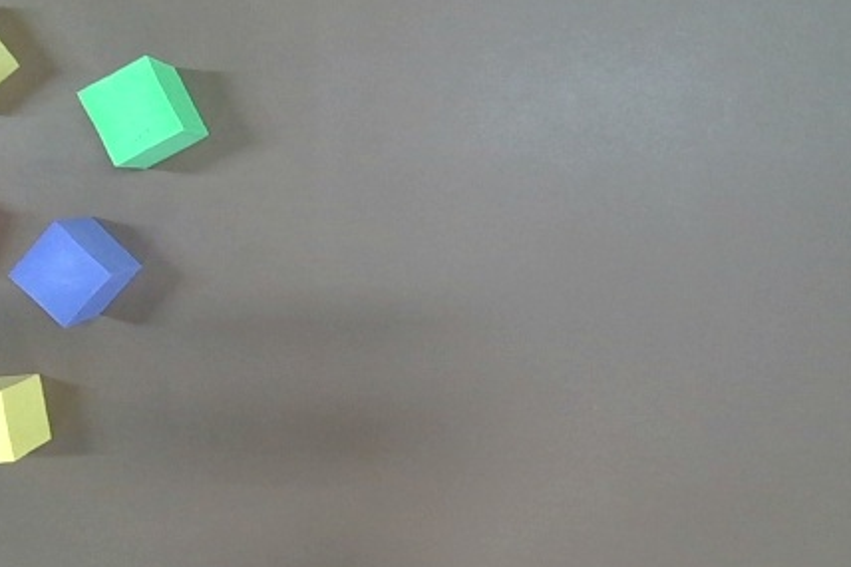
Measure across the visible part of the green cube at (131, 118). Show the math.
Real size ~ 7.2 cm
Edge pixels: (100, 135), (185, 91)
Size in pixels = sqrt((185 - 100)**2 + (135 - 91)**2) = 96 px
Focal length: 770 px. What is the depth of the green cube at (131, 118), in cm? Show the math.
Depth = focal length * real size / size in pixels = 770 * 7.2 / 96 = 57.8 cm
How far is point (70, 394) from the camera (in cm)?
67.3
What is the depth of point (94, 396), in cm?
67.2
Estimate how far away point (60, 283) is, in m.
0.59
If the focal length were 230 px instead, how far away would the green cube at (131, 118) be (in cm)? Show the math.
Depth = focal length * real size / size in pixels = 230 * 7.2 / 96 = 17.2 cm
